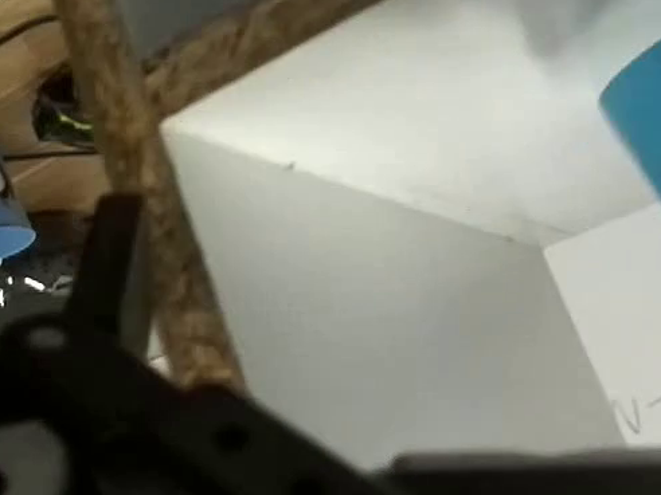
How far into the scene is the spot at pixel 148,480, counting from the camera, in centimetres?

About 9.0 cm

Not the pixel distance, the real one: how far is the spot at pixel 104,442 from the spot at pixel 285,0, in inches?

About 3.5 in

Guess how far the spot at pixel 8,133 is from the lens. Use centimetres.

About 86.8 cm

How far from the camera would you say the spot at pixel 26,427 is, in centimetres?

About 10.0 cm

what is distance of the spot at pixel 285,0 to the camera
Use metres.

About 0.158 m

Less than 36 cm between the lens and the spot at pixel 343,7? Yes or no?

Yes

